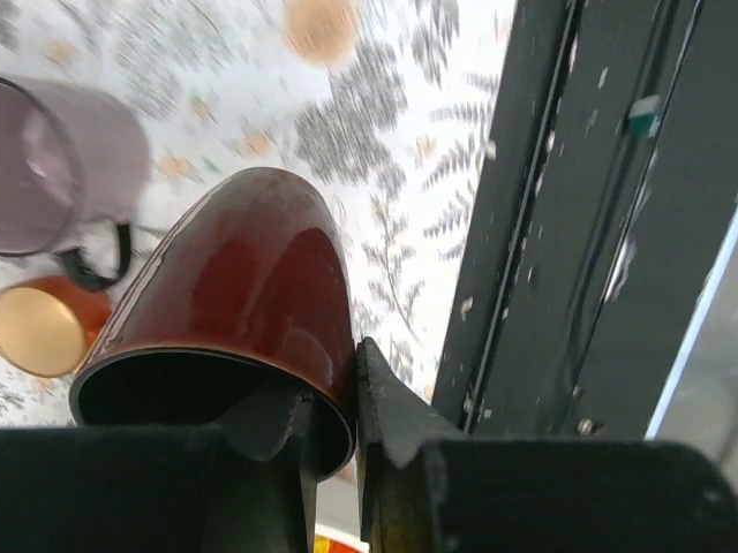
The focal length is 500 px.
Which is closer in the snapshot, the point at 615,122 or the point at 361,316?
the point at 615,122

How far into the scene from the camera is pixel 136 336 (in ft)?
0.312

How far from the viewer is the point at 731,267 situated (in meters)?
0.324

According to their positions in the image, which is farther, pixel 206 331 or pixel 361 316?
pixel 361 316

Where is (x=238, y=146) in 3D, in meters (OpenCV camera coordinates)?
(-0.083, -0.082, 0.310)

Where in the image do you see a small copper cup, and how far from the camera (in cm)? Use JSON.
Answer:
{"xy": [38, 328], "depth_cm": 29.7}

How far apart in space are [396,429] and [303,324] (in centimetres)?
4.0

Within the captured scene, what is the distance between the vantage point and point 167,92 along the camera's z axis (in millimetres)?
301

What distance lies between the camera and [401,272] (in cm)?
33.4

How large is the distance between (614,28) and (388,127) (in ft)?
0.445

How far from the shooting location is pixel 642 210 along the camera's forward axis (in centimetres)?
31.2

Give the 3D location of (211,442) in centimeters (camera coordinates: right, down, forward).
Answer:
(-1.1, 1.1, 3.3)

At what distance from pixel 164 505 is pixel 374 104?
295 millimetres

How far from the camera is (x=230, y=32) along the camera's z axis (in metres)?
0.289

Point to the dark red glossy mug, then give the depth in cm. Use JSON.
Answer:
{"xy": [246, 277], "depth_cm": 11.0}

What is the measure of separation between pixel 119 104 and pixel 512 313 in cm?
28.8

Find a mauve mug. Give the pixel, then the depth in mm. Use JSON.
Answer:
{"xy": [28, 161], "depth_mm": 314}

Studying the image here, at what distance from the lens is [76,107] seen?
24.7cm

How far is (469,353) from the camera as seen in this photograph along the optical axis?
1.185 ft

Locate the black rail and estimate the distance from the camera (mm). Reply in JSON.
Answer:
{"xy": [569, 232], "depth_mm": 321}

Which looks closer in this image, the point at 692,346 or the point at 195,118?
the point at 195,118
